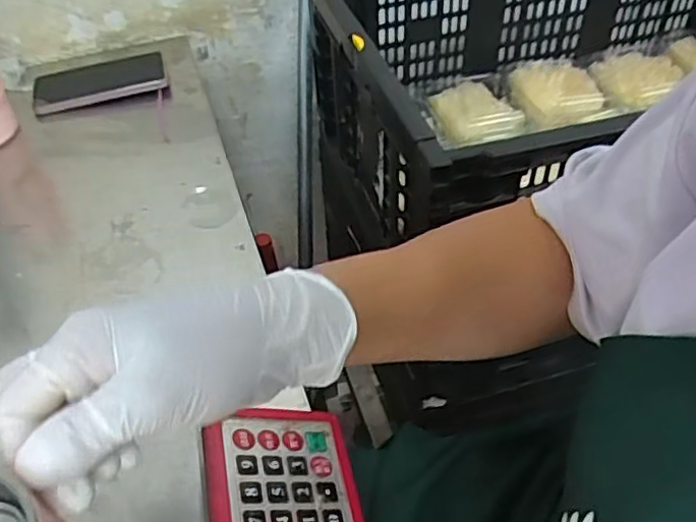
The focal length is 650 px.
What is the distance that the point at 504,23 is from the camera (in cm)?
79.4

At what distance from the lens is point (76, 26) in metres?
0.82

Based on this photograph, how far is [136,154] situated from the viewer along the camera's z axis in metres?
0.72

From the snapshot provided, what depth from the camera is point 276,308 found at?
0.902ft

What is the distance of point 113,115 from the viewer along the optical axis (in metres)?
0.77

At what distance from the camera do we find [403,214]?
57.8cm

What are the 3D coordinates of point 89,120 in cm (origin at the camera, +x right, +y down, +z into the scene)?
(-30.3, -16.4, 75.8)

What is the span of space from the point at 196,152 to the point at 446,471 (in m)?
0.43

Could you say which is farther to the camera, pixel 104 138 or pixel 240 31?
pixel 240 31

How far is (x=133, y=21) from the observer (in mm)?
834

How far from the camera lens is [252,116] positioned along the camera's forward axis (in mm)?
987

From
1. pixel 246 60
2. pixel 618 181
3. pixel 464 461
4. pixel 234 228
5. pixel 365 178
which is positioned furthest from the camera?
pixel 246 60

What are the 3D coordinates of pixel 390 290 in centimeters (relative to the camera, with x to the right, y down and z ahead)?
(2.1, 1.5, 32.1)

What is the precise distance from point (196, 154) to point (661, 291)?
1.798 ft

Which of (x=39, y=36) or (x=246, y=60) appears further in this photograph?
(x=246, y=60)

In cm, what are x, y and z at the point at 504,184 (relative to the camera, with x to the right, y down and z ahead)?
(11.8, -5.8, 49.4)

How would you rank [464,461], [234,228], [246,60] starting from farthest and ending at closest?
[246,60] > [234,228] > [464,461]

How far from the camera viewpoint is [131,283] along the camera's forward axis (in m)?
0.59

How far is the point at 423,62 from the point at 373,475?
1.682ft

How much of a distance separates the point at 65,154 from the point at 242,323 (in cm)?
55.0

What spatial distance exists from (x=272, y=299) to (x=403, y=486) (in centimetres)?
28.1

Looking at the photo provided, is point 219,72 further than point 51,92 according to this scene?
Yes

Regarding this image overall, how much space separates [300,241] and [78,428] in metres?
0.88
